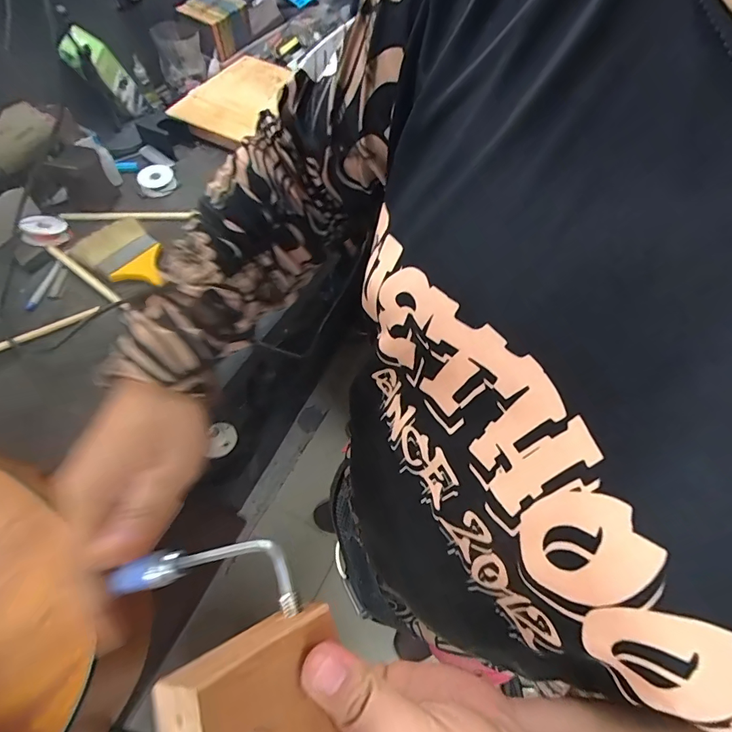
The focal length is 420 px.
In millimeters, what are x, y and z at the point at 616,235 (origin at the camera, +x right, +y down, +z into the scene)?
(84, -44, 139)

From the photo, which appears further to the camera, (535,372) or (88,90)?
(88,90)

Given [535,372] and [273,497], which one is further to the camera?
[273,497]

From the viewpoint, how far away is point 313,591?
99.5 centimetres

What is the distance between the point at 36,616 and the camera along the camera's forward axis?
0.351m

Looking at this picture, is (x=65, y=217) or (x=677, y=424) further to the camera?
(x=65, y=217)

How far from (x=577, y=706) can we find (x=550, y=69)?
283 mm

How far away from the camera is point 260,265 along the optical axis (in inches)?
11.97

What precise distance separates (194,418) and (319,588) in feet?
2.974

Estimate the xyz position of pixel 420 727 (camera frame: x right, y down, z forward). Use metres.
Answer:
(0.020, 0.135, 0.156)

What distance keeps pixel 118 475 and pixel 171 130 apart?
32.38 inches

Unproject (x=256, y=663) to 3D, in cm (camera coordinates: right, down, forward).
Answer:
(-4.0, 10.8, 15.1)

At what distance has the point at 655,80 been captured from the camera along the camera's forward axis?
0.416 feet

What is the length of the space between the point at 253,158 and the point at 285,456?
109.2 centimetres

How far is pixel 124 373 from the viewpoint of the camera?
0.253 metres

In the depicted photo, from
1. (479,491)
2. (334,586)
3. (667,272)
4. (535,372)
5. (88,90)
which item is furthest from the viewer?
(334,586)

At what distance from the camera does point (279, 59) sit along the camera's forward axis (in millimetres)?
986

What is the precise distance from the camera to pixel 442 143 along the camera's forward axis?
7.33 inches

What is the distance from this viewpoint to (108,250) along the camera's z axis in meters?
0.682

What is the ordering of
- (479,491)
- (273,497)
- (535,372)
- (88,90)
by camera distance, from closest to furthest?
(535,372), (479,491), (88,90), (273,497)

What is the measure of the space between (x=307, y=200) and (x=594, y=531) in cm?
28.3

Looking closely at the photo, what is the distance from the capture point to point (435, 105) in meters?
0.186
